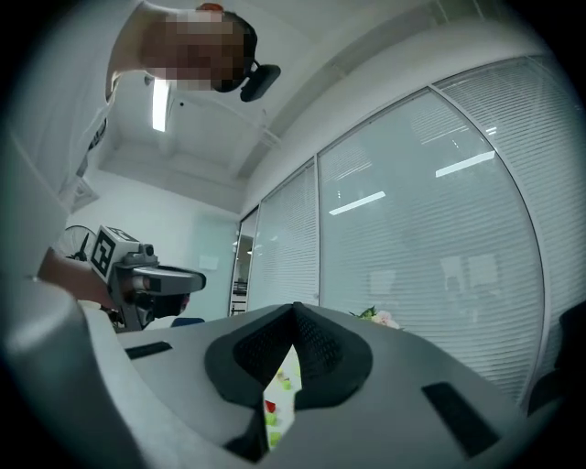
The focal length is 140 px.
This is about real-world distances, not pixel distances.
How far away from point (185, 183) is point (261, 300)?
7.941 ft

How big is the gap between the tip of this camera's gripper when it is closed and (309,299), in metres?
0.81

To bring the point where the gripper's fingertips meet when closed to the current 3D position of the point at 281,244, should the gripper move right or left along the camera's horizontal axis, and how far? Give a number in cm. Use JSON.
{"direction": "left", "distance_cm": 11.1}

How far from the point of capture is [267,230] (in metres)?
1.52

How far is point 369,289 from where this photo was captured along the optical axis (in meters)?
0.58

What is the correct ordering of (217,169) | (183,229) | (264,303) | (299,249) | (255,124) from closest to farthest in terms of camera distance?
(299,249)
(264,303)
(255,124)
(183,229)
(217,169)

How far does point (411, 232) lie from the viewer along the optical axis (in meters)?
0.49

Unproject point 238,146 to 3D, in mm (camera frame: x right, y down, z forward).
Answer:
(-1006, -1610, 2122)

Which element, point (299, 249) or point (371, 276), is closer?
point (371, 276)

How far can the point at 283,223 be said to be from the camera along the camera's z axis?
130.2cm

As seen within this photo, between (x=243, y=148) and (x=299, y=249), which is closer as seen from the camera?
(x=299, y=249)

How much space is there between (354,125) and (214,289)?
108.10 inches

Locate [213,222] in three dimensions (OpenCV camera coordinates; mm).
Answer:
(-1441, -244, 2252)

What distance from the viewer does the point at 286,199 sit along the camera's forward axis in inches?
54.36

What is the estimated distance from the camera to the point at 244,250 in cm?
249.1

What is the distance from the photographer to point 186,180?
2048mm

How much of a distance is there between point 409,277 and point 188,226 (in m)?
2.72

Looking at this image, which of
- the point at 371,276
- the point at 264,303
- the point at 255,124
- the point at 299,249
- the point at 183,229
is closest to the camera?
the point at 371,276

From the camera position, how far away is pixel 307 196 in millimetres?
1123

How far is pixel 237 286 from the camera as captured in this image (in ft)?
7.49

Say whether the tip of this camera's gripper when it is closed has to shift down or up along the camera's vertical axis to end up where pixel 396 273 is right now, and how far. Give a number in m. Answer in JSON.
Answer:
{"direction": "down", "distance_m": 0.109}

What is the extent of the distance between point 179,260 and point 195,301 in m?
0.69

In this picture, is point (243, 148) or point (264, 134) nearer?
point (264, 134)

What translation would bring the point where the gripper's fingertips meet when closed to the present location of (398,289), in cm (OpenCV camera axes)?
(44.5, 17.1, 37.4)

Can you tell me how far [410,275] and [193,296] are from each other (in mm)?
2584

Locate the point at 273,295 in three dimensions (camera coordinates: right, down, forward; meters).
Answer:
(-0.185, 0.516, 1.132)

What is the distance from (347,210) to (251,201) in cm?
182.2
